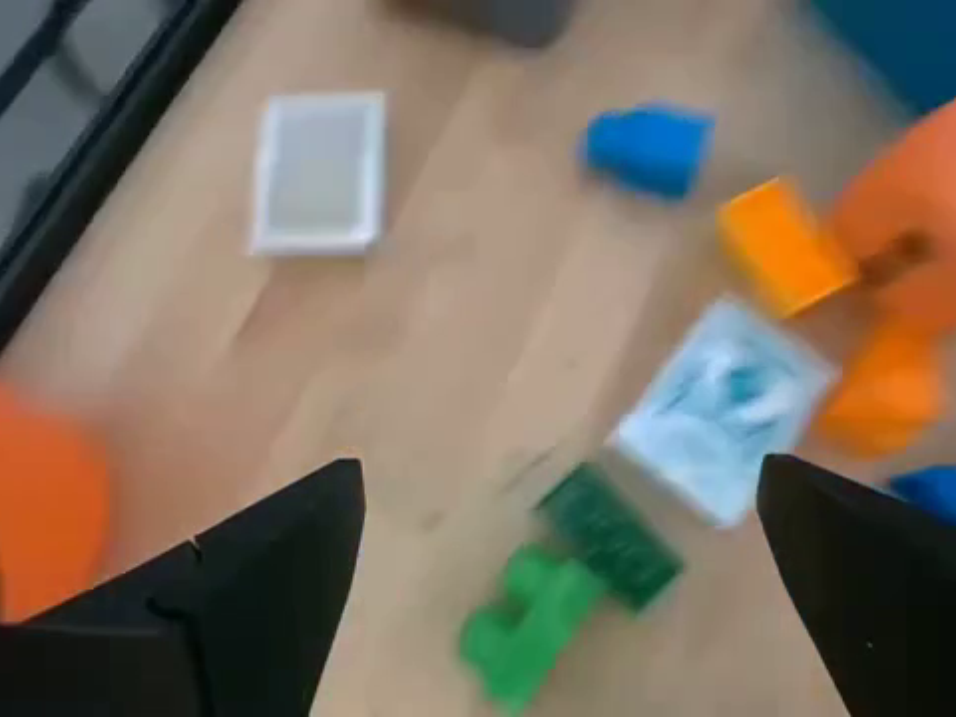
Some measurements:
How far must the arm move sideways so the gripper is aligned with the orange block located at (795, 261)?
Right 13.4 centimetres.

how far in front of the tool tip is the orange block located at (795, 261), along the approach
About 21.5 centimetres.

